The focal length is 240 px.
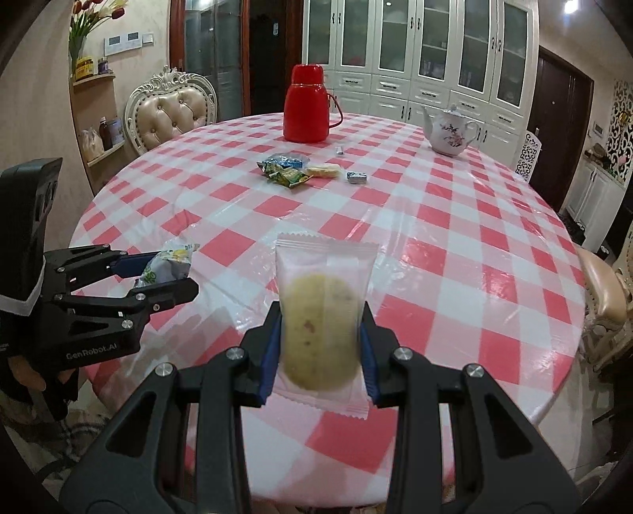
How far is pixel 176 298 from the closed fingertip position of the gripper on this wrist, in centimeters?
10.1

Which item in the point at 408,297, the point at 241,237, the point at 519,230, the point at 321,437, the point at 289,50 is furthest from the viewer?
the point at 289,50

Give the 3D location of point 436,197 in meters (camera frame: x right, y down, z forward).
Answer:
(0.218, -0.092, 0.409)

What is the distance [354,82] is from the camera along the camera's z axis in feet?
6.551

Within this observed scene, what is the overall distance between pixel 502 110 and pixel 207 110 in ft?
7.694

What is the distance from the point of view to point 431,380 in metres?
0.060

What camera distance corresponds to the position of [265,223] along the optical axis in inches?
12.94

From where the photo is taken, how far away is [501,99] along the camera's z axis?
4.588ft

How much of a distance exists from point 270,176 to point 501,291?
1.381 ft

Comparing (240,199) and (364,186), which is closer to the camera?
(240,199)

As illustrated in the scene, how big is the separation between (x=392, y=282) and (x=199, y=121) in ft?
4.453

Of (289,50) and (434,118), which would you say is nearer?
(434,118)

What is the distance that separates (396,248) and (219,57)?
223.1 centimetres

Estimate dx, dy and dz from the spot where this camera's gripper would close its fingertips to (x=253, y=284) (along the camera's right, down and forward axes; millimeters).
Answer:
(-70, 2, 115)

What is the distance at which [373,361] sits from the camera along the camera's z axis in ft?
0.246

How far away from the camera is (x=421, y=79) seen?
1.686 meters

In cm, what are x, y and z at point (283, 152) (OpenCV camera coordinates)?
(-9.1, -23.7, 57.4)

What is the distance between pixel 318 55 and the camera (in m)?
1.961

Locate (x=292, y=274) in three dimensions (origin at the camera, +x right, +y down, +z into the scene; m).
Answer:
(-0.013, 0.013, 0.110)

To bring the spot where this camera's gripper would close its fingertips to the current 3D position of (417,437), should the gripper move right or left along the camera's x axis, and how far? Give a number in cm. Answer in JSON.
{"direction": "right", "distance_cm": 2.3}

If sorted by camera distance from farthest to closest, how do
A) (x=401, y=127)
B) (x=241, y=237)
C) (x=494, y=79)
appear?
(x=494, y=79) → (x=401, y=127) → (x=241, y=237)

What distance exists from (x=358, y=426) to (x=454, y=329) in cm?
13.0

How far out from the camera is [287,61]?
2.032m

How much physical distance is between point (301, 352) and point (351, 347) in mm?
21

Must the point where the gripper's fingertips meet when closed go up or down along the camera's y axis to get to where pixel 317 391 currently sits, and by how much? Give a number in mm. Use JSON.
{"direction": "down", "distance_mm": 27}

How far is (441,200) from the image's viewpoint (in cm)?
40.4

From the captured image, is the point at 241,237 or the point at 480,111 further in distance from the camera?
the point at 480,111
